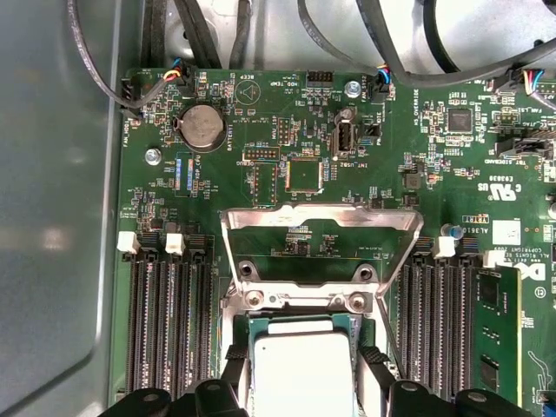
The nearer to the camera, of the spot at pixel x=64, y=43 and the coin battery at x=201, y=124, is the spot at pixel x=64, y=43.
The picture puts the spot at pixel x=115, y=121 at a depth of 16 cm.
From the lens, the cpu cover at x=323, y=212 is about 16 cm away.
